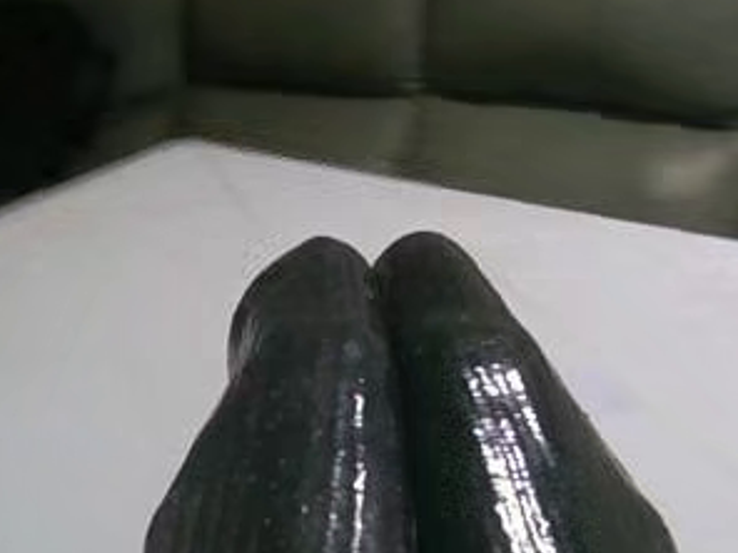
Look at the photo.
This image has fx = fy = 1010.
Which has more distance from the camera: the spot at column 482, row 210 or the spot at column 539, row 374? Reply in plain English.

The spot at column 482, row 210, it's more distant.

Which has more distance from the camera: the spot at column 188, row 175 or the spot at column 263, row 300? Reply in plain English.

The spot at column 188, row 175, it's more distant.

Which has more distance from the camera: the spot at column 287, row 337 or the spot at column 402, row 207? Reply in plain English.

The spot at column 402, row 207, it's more distant.

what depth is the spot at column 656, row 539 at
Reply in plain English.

0.069 m from the camera.

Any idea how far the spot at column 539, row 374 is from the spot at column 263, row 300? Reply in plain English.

Around 0.023 m, point to point.

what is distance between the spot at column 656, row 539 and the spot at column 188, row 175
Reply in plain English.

The distance is about 0.799 m.

